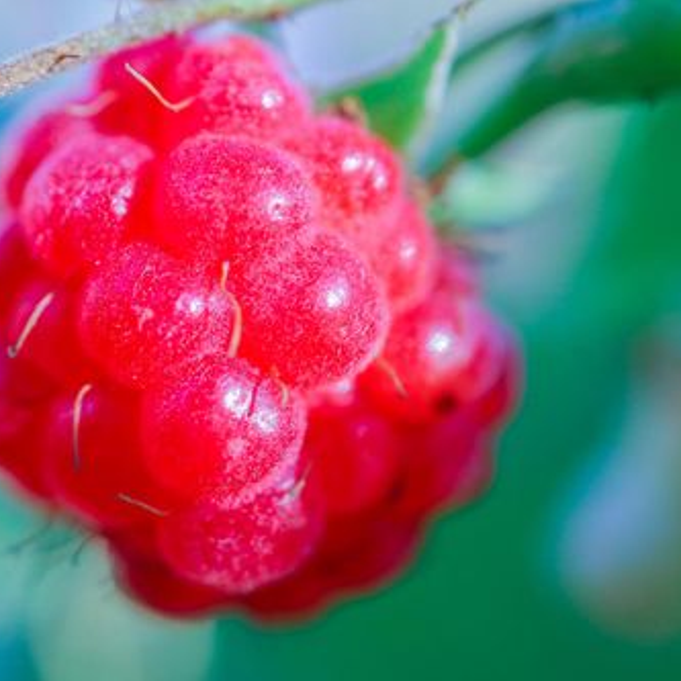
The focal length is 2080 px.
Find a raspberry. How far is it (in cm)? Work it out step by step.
Location: (221, 338)
Endpoints: (41, 113), (405, 563)
Span in pixels = √((405 − 41)² + (563 − 113)²) = 579 px
Physical span ≈ 1.7 cm
Distance = focal length × physical span ÷ span in pixels = 2080 × 1.7 ÷ 579 = 6.1 cm
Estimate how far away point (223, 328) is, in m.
0.057
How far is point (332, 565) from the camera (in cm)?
6.8
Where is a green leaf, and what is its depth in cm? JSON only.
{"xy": [410, 86], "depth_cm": 6.5}
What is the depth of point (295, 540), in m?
0.062
